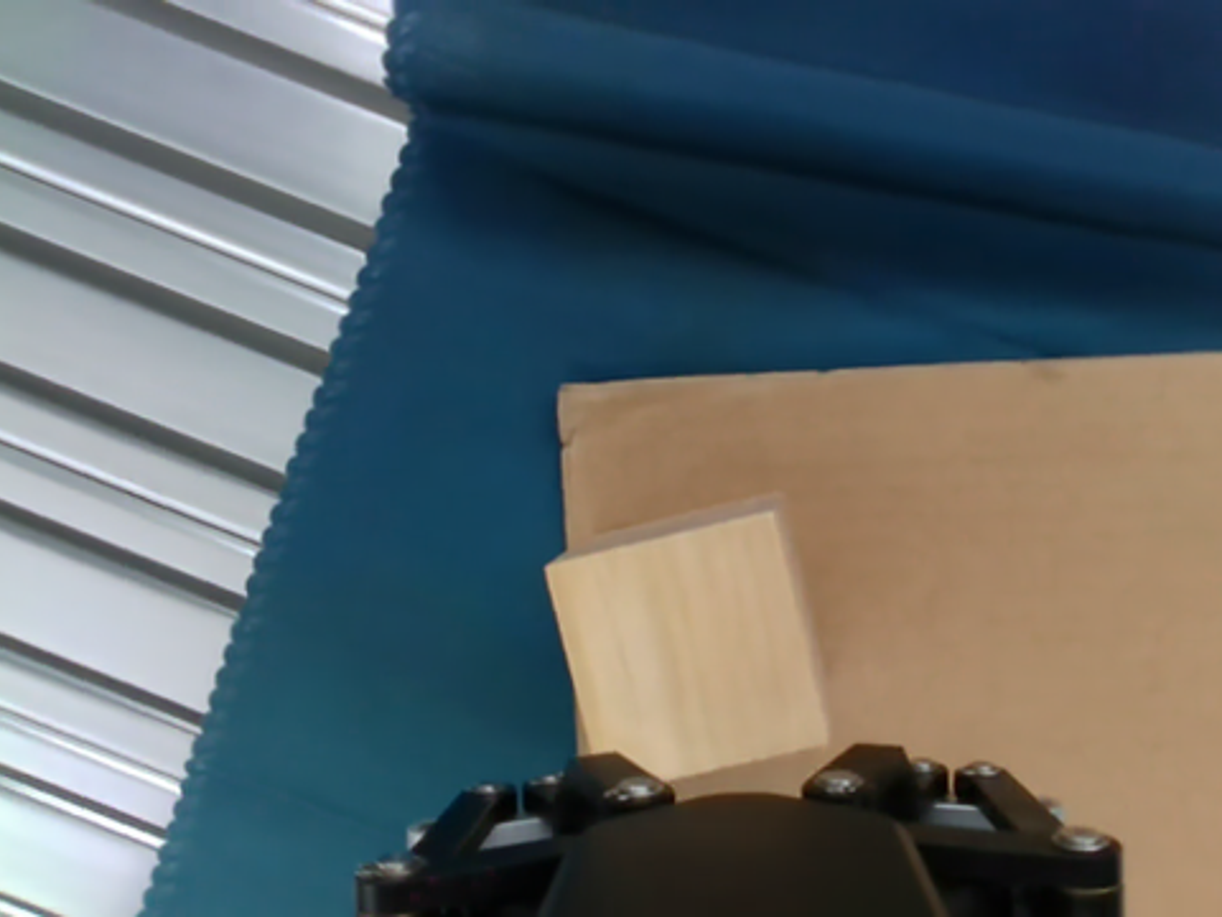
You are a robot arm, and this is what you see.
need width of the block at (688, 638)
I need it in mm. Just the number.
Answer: 61
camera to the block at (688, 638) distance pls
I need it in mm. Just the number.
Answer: 286
